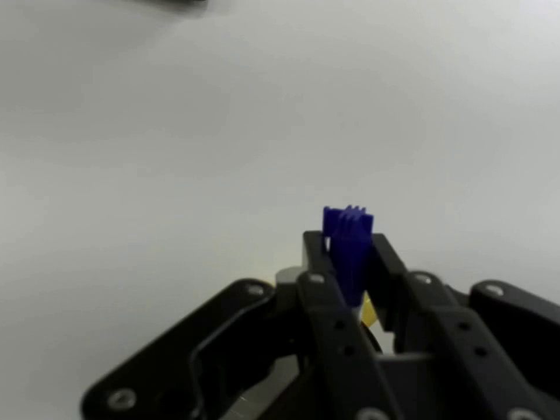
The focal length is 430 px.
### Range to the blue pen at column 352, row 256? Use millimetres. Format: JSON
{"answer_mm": 155}

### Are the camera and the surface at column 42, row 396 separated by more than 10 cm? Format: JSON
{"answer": true}

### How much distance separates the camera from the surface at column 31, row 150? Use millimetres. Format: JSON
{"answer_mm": 267}

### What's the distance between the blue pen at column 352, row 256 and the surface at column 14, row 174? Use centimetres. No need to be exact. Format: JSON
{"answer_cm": 22}

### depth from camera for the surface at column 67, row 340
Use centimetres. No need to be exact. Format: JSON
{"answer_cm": 26}

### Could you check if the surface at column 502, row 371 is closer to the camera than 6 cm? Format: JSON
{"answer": false}

